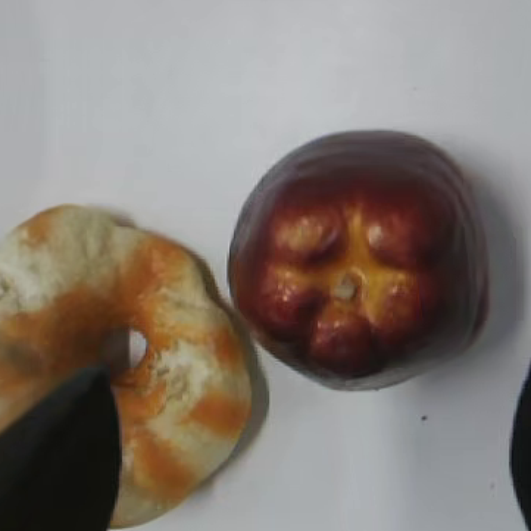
Operator: From fingertips to the apple, what's the distance? A rough figure will do.
Robot: Around 2 inches.
